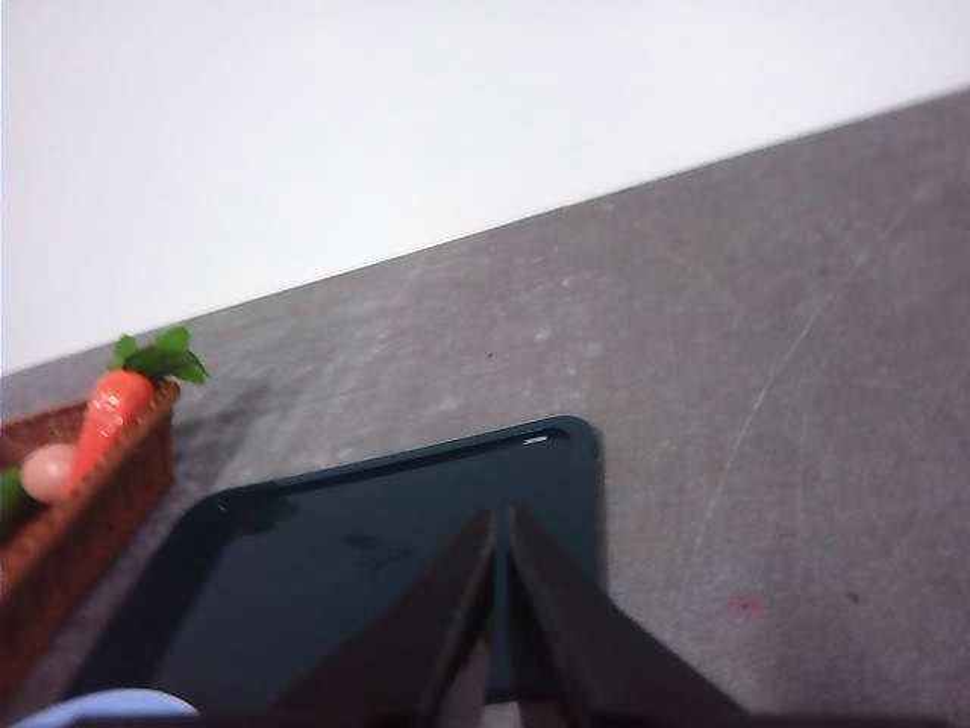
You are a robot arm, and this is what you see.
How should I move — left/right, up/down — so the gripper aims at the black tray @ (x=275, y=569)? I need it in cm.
Before approaching the black tray @ (x=275, y=569), the arm must first move 11.8 cm to the left and 16.3 cm down.

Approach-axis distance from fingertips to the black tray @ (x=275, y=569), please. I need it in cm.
For the fingertips to be even with the black tray @ (x=275, y=569), the arm must advance 19.6 cm.

